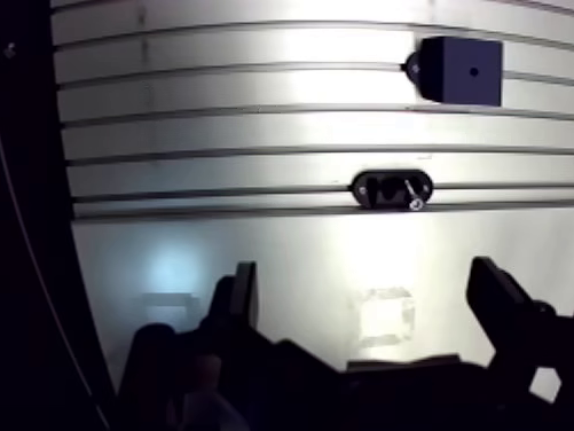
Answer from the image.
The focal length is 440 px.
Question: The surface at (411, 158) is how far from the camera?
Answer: 20.9in.

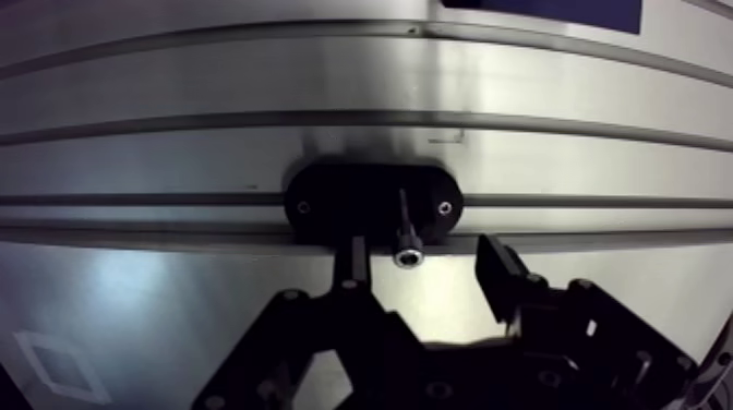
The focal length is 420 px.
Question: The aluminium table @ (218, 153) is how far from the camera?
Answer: 9.3in.

